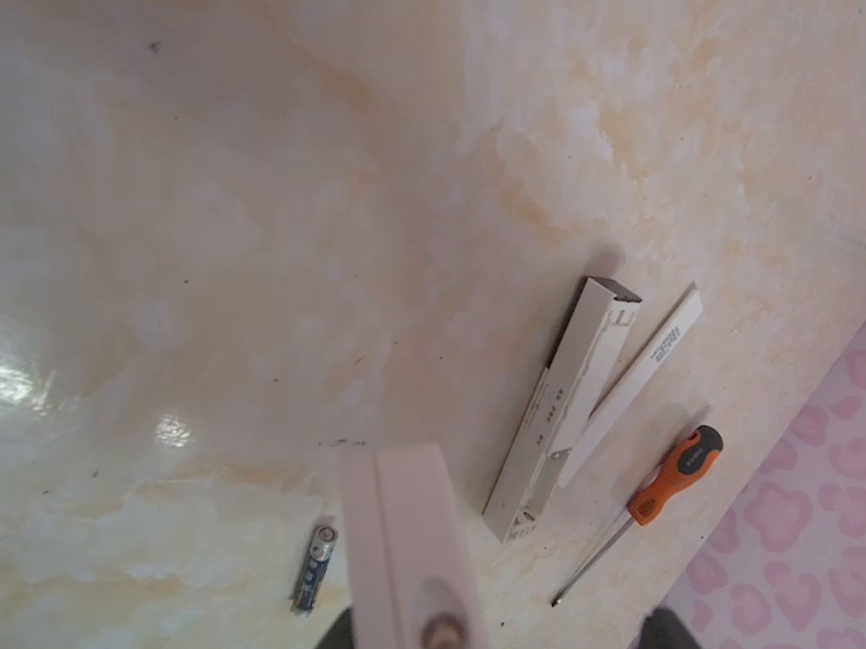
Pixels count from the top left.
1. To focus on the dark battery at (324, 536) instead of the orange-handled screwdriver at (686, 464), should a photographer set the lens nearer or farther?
nearer
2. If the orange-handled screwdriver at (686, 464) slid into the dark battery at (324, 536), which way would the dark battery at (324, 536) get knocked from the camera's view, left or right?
left
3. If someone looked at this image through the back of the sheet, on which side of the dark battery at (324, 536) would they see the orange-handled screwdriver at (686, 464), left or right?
left
